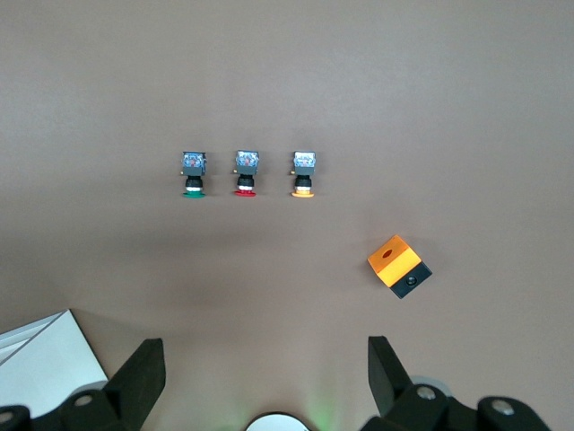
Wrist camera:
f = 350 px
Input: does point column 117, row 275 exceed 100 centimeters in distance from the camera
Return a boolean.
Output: false
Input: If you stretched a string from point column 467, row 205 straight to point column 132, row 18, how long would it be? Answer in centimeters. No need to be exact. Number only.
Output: 65
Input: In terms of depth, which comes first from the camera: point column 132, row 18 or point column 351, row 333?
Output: point column 132, row 18
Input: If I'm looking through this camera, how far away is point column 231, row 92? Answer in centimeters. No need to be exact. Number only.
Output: 58
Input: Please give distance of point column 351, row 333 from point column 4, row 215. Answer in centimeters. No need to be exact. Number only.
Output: 69
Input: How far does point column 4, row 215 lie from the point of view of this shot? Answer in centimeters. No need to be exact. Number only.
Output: 63
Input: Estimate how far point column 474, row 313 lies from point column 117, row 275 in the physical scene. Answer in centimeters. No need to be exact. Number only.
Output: 70
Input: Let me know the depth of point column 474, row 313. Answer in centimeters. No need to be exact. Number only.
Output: 68
